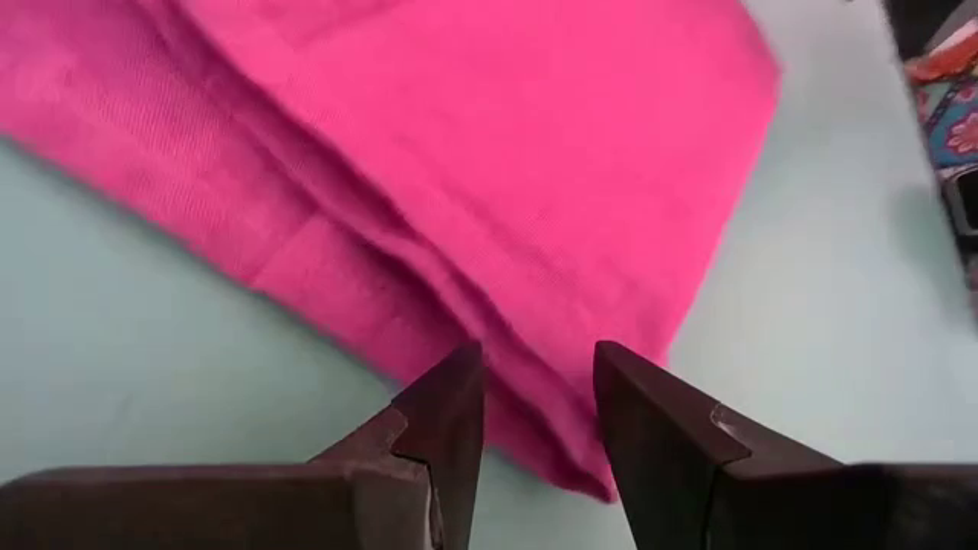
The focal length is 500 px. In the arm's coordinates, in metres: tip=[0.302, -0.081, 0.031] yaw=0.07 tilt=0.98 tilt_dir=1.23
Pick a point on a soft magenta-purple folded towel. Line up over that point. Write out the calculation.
Soft magenta-purple folded towel: pixel (505, 199)
Where the gripper would land: (521, 375)
Offset right in the picture ≈ -0.007 m
Offset up in the picture ≈ 0.045 m
Picture right, in the arm's axes = (cos(yaw), sin(yaw)) = (cos(0.07), sin(0.07)) = (0.998, 0.070)
Picture up, in the arm's axes = (-sin(yaw), cos(yaw)) = (-0.070, 0.998)
Move = offset right · picture right + offset up · picture up = -0.007 · (0.998, 0.070) + 0.045 · (-0.070, 0.998) = (-0.010, 0.044) m
Target = tip + move = (0.302, -0.081) + (-0.010, 0.044) = (0.292, -0.037) m
Length of the move = √((-0.010)² + 0.044²) = 0.045 m
Lined up before moving (within 0.02 m)? 0.045 ≥ 0.02, so no
